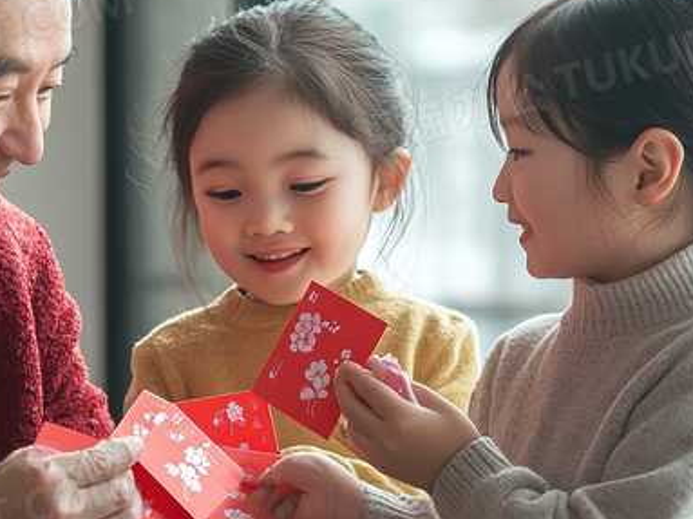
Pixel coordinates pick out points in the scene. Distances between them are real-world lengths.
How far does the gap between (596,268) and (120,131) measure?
2.32m

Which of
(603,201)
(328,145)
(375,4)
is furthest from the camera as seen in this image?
(375,4)

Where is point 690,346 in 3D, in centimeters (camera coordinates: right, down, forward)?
(34, 9, 119)

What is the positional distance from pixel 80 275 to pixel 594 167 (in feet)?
7.91

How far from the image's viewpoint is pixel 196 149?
1.57m

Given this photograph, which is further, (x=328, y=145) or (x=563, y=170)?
(x=328, y=145)

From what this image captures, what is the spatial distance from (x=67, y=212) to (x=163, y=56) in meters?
0.56

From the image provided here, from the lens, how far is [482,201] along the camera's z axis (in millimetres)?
2720

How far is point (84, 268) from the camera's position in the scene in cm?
342

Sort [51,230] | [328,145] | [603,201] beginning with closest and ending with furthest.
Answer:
[603,201] → [328,145] → [51,230]

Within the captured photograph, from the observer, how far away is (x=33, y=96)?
1.36 metres

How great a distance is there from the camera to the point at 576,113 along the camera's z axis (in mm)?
1256

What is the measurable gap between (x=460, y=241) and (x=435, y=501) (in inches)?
61.7

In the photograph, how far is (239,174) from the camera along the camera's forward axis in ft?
4.98

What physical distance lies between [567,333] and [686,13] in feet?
1.25

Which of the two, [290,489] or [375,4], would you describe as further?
[375,4]

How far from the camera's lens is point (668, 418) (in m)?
1.15

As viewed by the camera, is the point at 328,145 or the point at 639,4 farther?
the point at 328,145

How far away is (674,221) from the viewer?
1.29 meters

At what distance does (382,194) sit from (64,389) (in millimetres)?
544

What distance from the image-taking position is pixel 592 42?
1.27 m

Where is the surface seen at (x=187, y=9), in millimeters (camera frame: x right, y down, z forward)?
(-456, -718, 3222)

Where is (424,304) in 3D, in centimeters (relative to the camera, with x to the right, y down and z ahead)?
(11, 6, 165)
